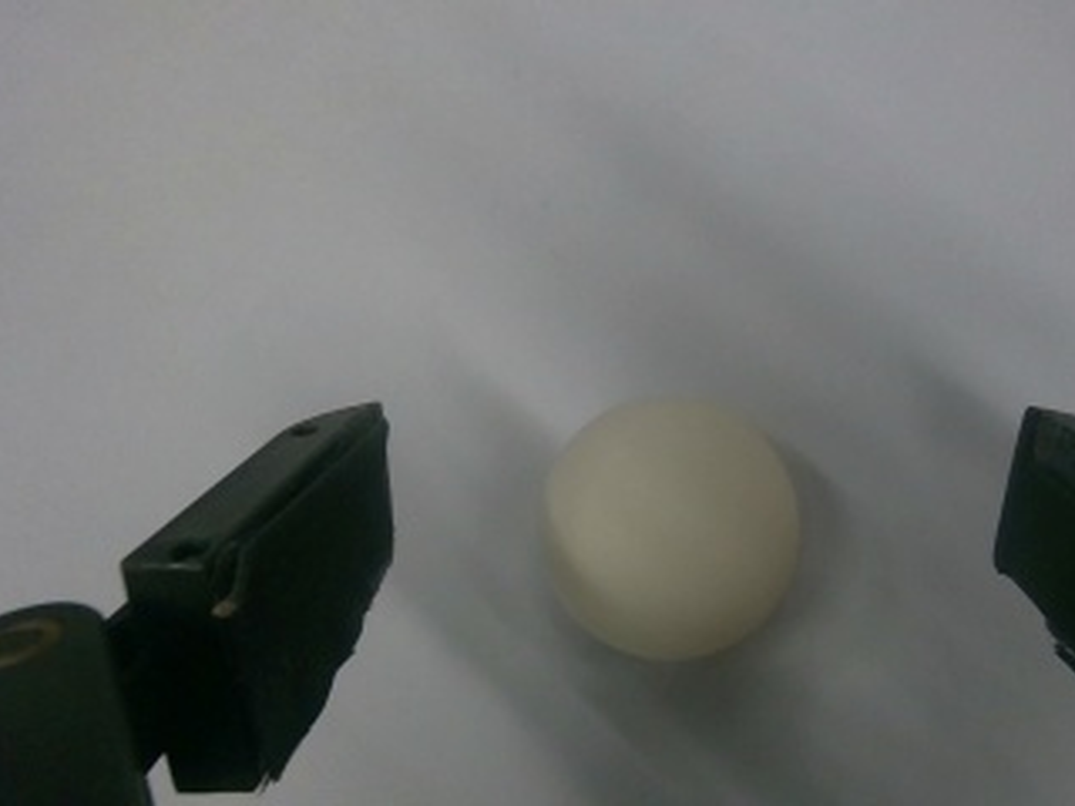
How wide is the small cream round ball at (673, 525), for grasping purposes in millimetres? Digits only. 38
